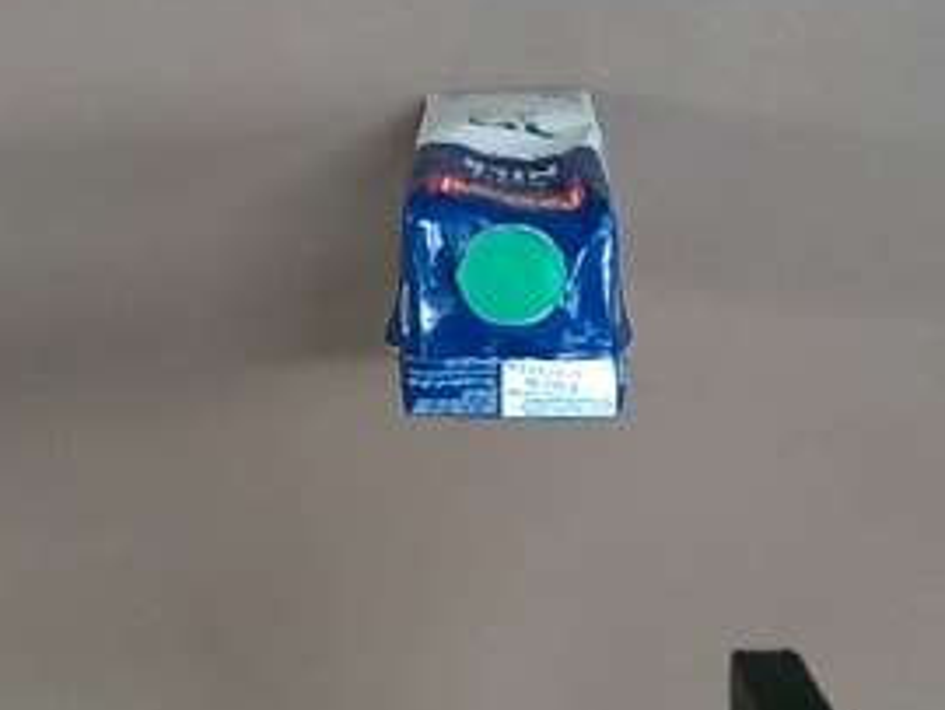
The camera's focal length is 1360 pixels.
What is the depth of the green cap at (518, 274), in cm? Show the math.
Real span ≈ 3.5 cm
Opposite edges: (456, 274), (565, 274)
Span in the image = 565 - 456 = 109 px
Distance = focal length · real span / span in the image = 1360 · 3.5 / 109 = 43.7 cm
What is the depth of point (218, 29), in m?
0.63
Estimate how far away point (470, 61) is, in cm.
62.6
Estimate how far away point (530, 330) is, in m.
0.44
